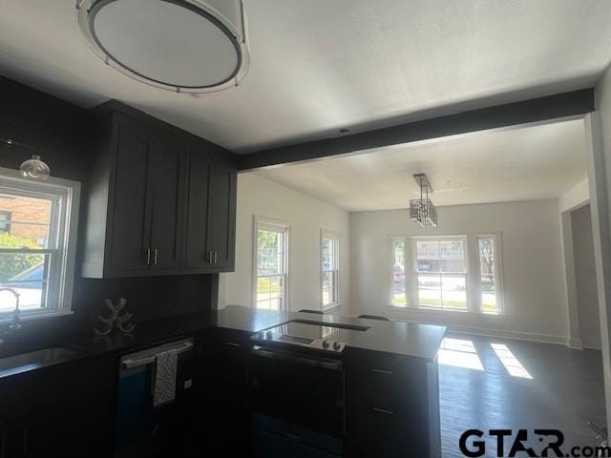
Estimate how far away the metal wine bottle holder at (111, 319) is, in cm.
238.9
